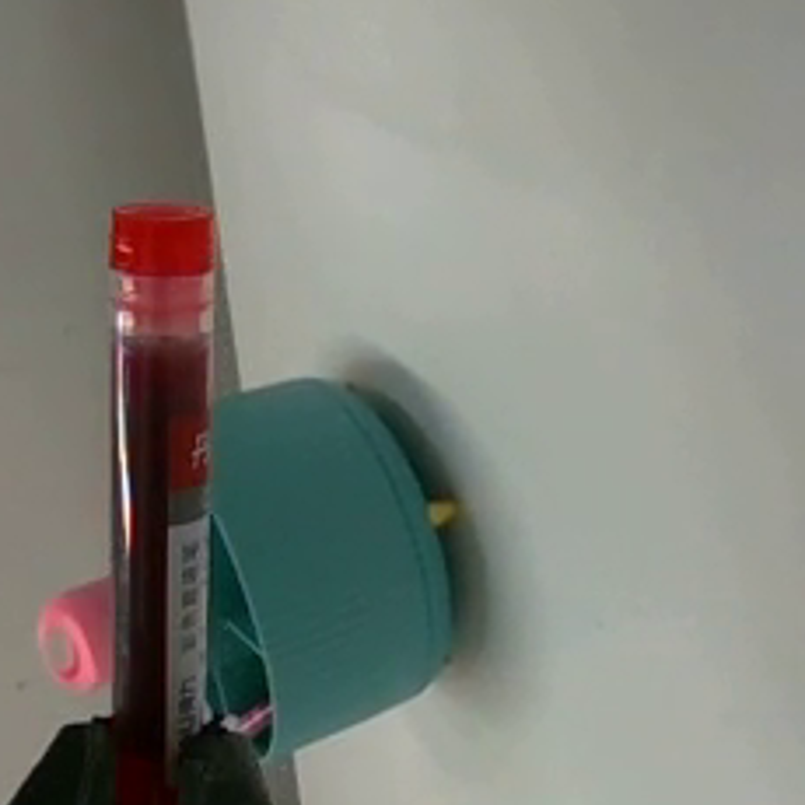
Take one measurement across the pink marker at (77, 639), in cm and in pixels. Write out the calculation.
Real span ≈ 4.4 cm
Opposite edges: (77, 586), (77, 691)
Span in pixels = 691 - 586 = 105 px
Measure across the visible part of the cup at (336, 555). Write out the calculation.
Real span ≈ 14.0 cm
Opposite edges: (336, 383), (336, 733)
Span in pixels = 733 - 383 = 350 px
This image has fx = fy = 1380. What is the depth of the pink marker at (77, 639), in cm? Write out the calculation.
Depth = focal length × real span / span in pixels = 1380 × 4.4 / 105 = 57.8 cm
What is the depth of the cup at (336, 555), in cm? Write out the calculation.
Depth = focal length × real span / span in pixels = 1380 × 14.0 / 350 = 55.2 cm
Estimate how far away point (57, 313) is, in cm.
77.9
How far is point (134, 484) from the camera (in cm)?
13.2
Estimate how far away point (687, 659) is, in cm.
41.8
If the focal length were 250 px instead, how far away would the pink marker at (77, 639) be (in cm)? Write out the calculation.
Depth = focal length × real span / span in pixels = 250 × 4.4 / 105 = 10.5 cm
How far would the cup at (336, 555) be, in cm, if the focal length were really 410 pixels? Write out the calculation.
Depth = focal length × real span / span in pixels = 410 × 14.0 / 350 = 16.4 cm
